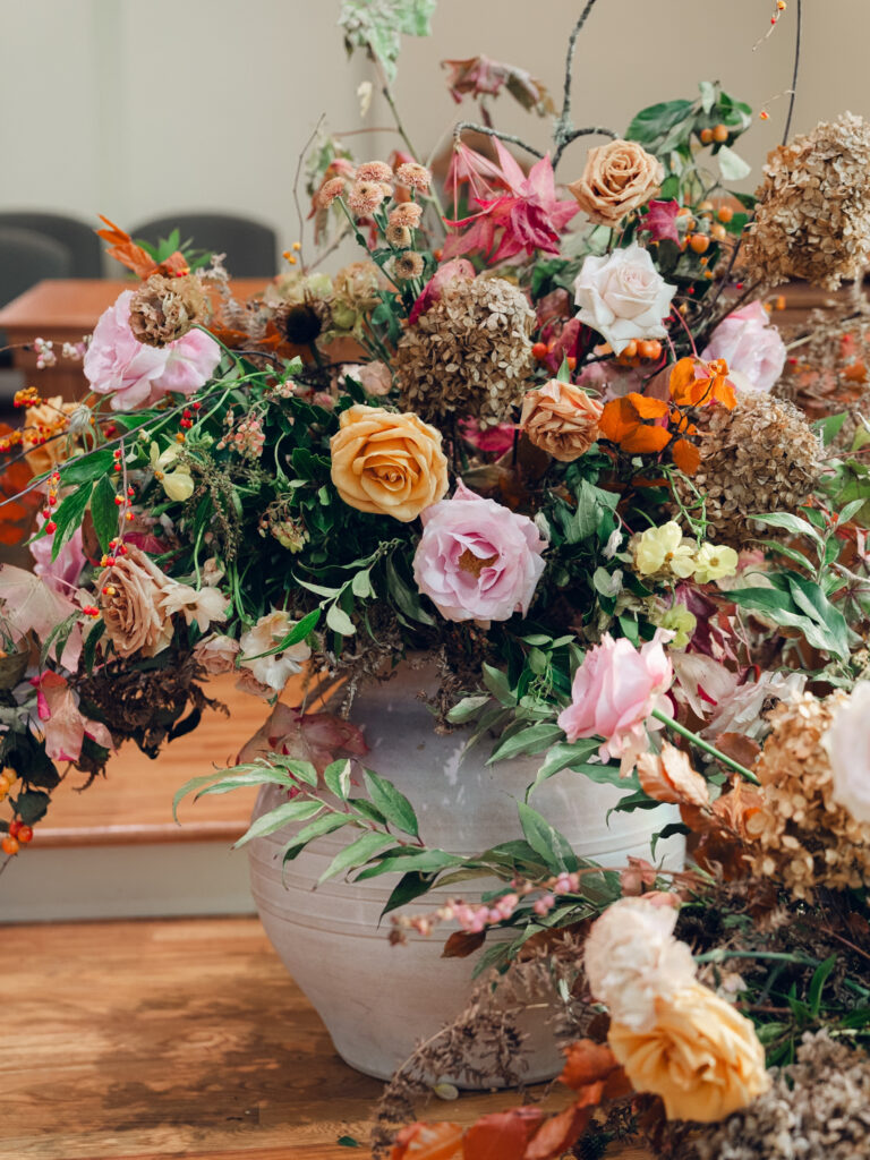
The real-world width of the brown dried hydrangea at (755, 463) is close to 0.13m.
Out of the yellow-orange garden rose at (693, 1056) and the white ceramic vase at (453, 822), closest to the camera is the yellow-orange garden rose.
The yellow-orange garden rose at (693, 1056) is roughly 0.11m across.
